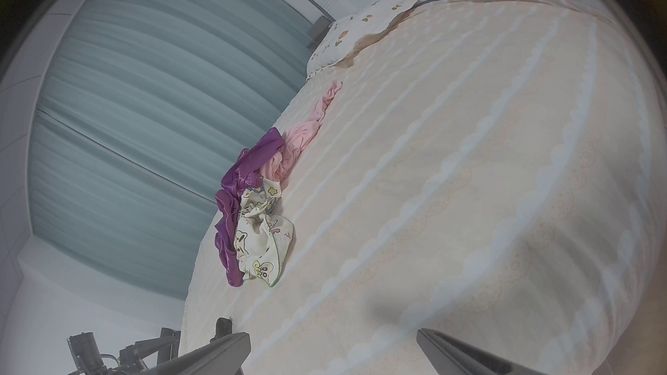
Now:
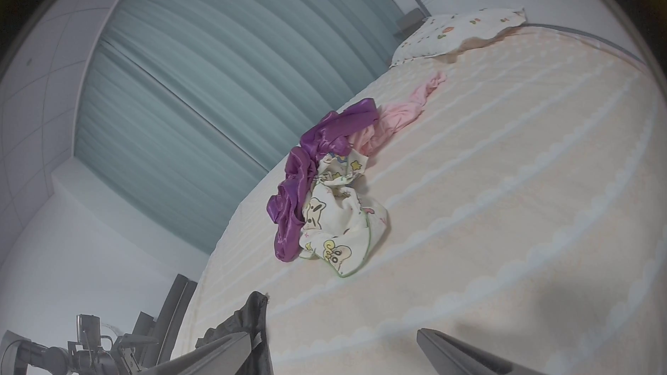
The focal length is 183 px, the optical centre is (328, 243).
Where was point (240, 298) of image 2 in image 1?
[214, 328]
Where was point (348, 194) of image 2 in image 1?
[262, 220]
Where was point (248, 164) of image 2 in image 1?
[199, 203]
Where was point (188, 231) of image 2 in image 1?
[160, 283]
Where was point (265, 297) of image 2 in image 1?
[229, 320]
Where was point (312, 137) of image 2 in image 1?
[231, 178]
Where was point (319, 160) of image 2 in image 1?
[241, 196]
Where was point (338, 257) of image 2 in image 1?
[266, 272]
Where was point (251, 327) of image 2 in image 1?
hidden
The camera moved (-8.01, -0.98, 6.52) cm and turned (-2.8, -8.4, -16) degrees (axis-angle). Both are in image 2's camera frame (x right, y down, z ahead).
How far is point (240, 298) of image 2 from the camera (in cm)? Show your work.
In image 1: (214, 328)
Lens distortion: too large to triangulate
Depth by eye ≈ 41.2 cm
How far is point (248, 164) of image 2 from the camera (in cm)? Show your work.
In image 1: (199, 203)
Lens distortion: too large to triangulate
Depth by eye ≈ 152.7 cm
